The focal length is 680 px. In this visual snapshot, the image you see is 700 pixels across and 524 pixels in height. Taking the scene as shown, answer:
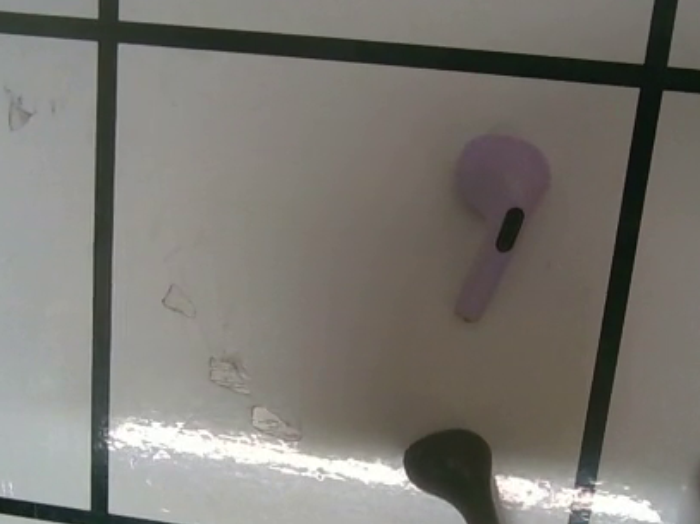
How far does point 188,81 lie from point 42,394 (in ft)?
0.234

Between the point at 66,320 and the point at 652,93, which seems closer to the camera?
the point at 652,93

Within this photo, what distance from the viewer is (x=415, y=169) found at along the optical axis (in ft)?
0.415

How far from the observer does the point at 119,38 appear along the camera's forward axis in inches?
5.20

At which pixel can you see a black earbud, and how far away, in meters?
(460, 487), 0.122 meters

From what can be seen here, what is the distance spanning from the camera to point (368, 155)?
0.127 metres

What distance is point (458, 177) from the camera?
12.2 cm

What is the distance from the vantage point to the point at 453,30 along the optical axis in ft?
0.403

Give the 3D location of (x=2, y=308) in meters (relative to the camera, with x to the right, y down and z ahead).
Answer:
(-0.071, 0.010, 0.142)

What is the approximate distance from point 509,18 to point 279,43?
4.1cm

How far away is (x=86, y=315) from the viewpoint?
13.9 centimetres

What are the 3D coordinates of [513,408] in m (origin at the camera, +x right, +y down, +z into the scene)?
(0.032, 0.028, 0.128)

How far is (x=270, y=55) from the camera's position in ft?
0.421

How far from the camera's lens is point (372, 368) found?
5.19 inches

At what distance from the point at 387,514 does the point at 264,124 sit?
8.1cm

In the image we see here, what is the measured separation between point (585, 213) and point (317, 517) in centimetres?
8.0
